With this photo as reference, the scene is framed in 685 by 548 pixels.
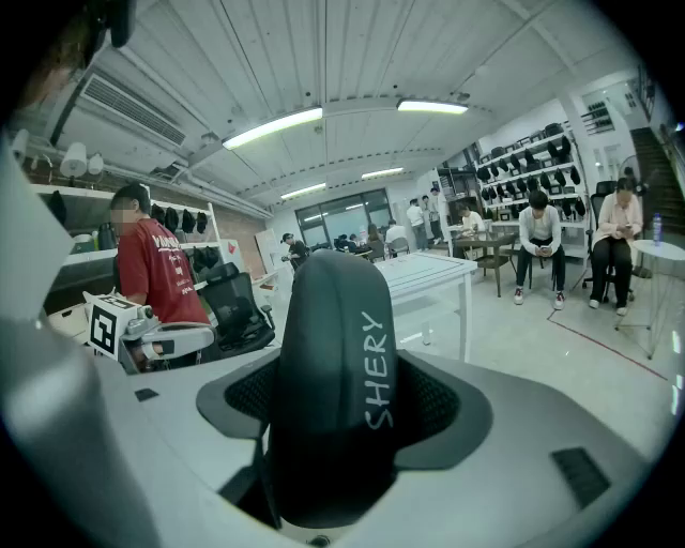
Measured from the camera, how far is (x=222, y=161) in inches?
77.85

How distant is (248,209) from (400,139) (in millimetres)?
4031

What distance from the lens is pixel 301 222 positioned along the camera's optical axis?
5.170 m

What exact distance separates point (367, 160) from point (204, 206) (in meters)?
3.727

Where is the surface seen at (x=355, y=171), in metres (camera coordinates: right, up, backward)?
(0.411, 2.922, -4.295)

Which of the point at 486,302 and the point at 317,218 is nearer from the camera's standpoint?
the point at 486,302

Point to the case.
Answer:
(329, 363)

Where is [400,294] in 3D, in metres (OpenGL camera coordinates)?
(0.231, -0.093, -0.610)

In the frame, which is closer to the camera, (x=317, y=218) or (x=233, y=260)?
(x=233, y=260)

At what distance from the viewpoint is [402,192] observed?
202.75 inches

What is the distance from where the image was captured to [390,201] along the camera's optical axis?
5.185m

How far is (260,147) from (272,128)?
0.921 meters

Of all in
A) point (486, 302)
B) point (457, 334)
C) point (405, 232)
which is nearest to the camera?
point (457, 334)

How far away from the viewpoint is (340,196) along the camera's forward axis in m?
5.083

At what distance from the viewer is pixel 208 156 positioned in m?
1.520

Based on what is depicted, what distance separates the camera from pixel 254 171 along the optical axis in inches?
107.78

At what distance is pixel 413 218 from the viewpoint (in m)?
4.866

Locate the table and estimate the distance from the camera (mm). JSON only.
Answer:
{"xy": [427, 270], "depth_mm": 696}

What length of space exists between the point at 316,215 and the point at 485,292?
4.893m
